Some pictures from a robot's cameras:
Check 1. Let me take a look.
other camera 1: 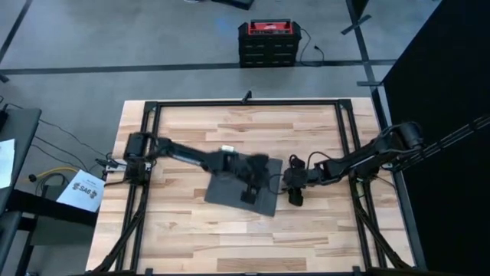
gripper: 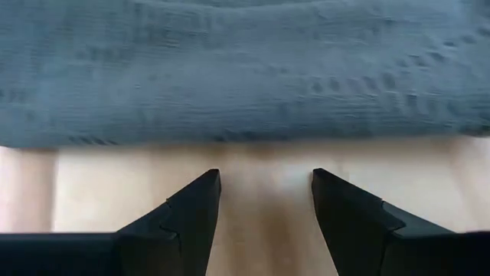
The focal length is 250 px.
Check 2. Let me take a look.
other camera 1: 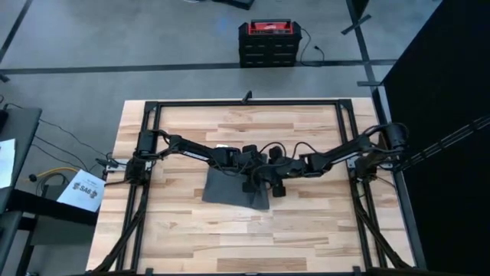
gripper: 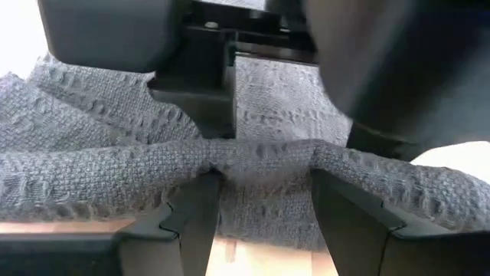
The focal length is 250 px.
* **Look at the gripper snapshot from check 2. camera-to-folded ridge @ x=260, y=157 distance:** 0.107 m.
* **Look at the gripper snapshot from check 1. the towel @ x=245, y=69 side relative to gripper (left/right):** Left.
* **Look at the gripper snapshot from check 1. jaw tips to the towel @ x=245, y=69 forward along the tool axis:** 0.025 m.
